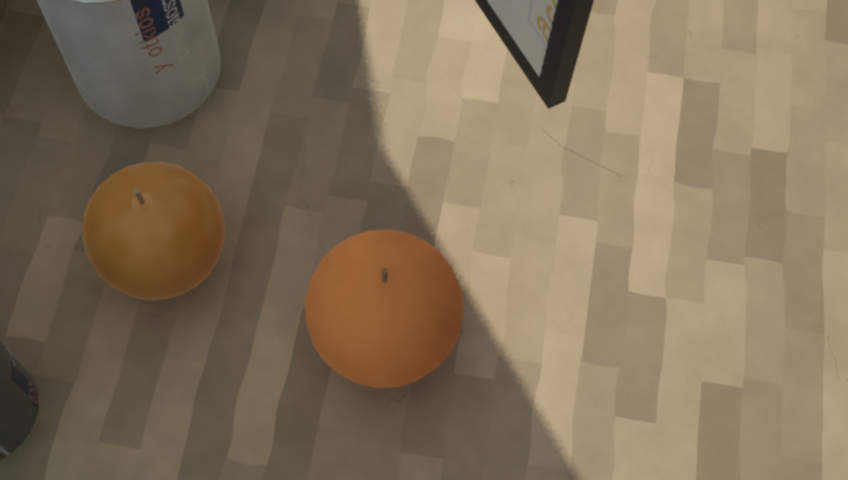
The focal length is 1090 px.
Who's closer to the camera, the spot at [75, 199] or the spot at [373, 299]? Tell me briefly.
The spot at [373, 299], I think.

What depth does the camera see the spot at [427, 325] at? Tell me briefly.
Roughly 45.1 centimeters.

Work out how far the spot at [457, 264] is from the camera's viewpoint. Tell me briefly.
Roughly 52.5 centimeters from the viewpoint.

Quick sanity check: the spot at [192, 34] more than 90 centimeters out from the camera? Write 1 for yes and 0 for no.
0

